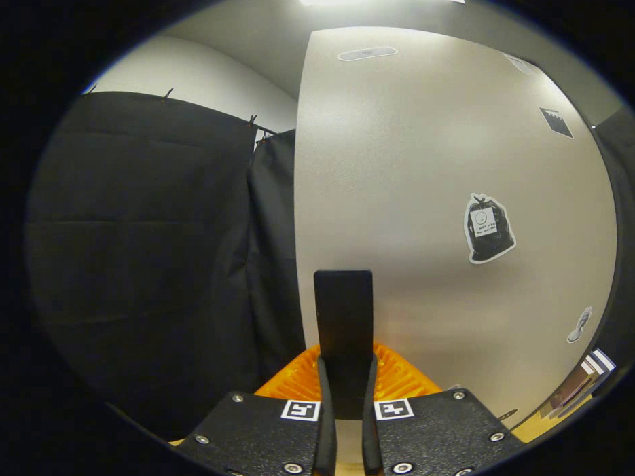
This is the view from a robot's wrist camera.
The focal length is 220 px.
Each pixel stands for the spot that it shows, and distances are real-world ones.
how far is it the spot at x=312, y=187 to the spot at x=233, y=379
125.1 cm

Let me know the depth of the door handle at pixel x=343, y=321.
12.1 cm

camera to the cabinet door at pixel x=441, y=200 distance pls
14.0 cm

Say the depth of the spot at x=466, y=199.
13.2 cm

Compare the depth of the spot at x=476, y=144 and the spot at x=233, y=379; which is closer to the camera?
The spot at x=476, y=144

